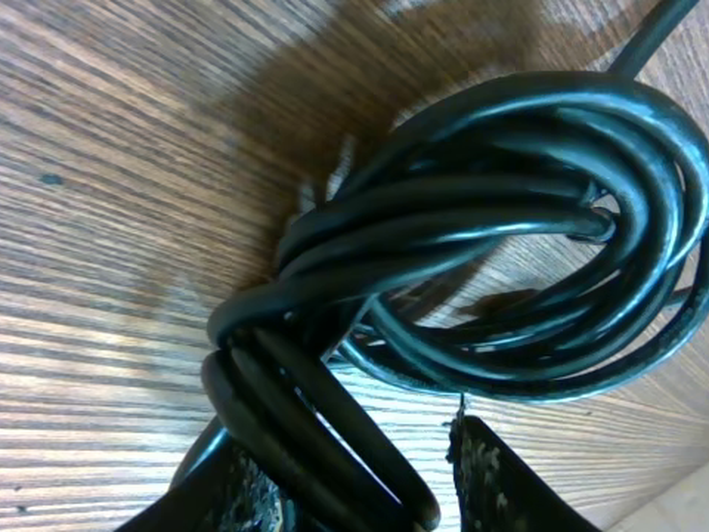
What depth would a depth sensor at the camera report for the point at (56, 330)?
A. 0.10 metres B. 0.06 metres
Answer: A
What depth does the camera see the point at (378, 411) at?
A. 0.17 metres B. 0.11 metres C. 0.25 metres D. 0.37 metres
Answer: A
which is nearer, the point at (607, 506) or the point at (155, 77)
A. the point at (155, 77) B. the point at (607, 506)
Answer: A
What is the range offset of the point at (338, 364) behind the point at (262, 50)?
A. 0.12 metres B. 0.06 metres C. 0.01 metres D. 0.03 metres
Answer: B
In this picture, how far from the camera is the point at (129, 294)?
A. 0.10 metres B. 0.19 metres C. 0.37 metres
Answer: A
